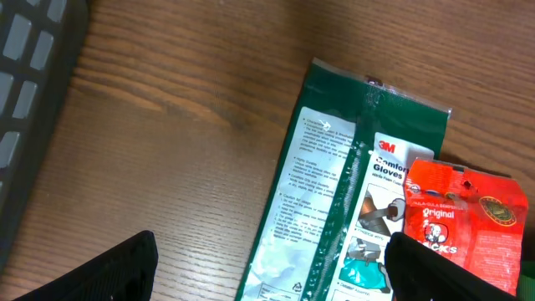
**Question:** As a shutter curtain closes across the frame starting from the left, which is hidden last, the green pack near x=363, y=129 or the red snack packet near x=466, y=203?
**Answer:** The red snack packet

**Question:** If I'm looking into the lens and want the red snack packet near x=466, y=203 moved next to the green pack near x=363, y=129, do I move it to my right or left?
**Answer:** Right

